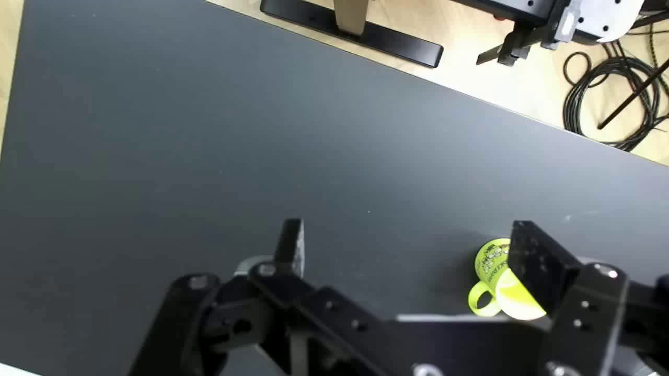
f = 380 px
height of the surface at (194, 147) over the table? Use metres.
0.000 meters

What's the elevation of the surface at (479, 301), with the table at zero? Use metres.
0.051 meters

